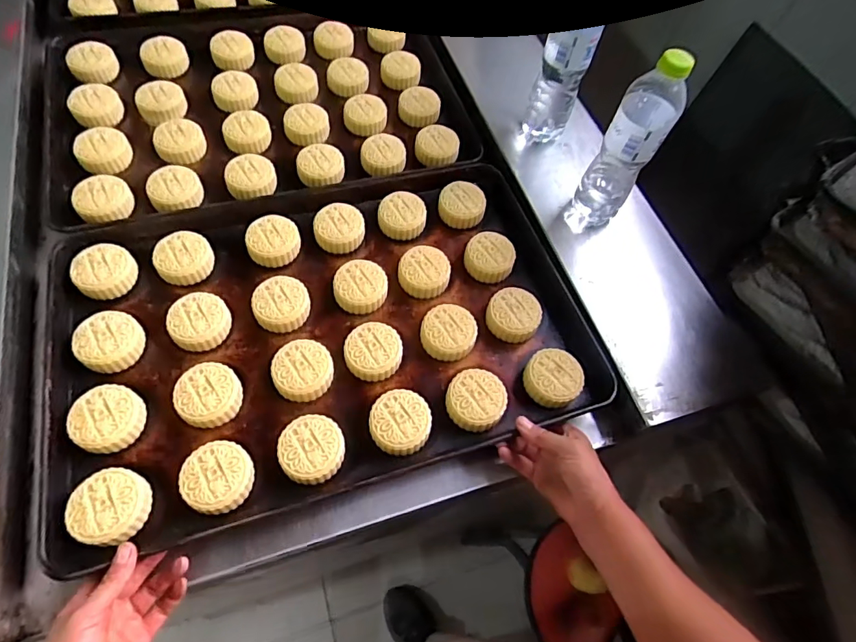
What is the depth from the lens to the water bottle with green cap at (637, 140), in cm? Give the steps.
Opposite edges: (688, 50), (571, 230)
True span parallel to the image plane ≈ 25.5 cm
Apparent span = √((688 − 571)² + (230 − 50)²) = 215 px
Focal length ≈ 490 px
Distance from the camera = focal length × true span / apparent span = 490 × 25.5 / 215 = 58.1 cm
